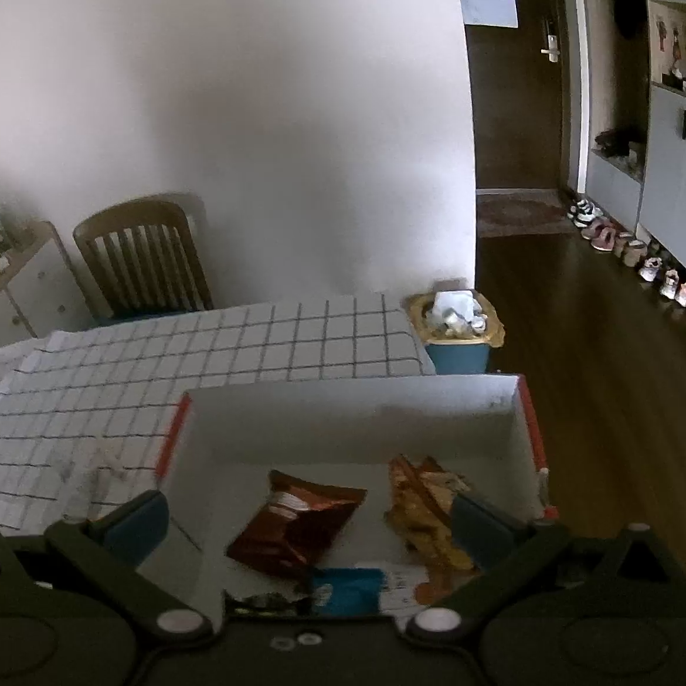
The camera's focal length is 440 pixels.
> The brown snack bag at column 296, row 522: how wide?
6.3 cm or so.
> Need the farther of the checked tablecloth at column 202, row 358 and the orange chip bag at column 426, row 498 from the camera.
The checked tablecloth sits farther back.
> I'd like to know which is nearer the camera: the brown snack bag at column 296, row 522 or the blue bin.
It's the brown snack bag.
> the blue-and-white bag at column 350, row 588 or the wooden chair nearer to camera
The blue-and-white bag, I think.
